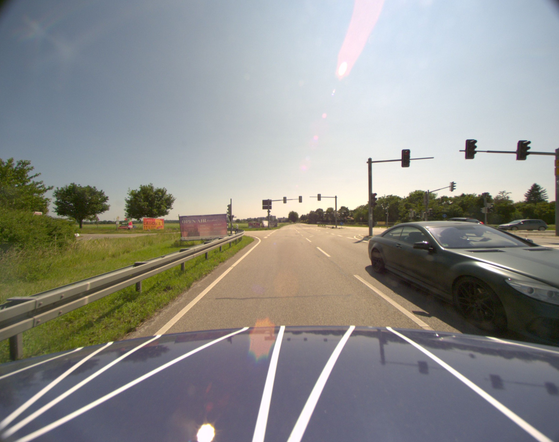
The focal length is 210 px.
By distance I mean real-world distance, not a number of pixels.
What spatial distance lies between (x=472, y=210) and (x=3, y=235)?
100 m

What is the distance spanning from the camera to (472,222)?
16.6 metres

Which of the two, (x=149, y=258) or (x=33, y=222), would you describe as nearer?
(x=149, y=258)

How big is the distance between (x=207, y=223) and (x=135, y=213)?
1695 inches

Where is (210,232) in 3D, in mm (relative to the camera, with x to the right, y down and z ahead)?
(-4892, 824, 14897)

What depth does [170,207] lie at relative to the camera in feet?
174

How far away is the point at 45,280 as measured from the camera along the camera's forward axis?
672 cm

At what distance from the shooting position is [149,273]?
4.17 meters

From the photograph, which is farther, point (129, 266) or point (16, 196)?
point (16, 196)

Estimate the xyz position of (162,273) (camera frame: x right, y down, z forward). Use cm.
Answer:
(-262, 117, 467)

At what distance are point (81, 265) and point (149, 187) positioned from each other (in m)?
48.5

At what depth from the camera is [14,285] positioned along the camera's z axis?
6358mm

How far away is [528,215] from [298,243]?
9432cm

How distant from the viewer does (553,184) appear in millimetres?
14915

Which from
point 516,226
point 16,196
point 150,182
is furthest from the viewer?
point 150,182

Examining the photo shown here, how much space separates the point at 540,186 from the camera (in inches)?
2680

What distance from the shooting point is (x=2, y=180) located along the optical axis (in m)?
13.4

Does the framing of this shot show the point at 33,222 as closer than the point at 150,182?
Yes

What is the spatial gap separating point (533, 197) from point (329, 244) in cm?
10055

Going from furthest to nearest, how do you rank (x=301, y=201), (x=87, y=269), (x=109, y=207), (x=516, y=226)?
1. (x=109, y=207)
2. (x=301, y=201)
3. (x=516, y=226)
4. (x=87, y=269)

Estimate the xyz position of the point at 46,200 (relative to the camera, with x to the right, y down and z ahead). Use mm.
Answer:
(-16930, -1459, 15361)

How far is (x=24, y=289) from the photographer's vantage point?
5928 mm

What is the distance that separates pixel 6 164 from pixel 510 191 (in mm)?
109044
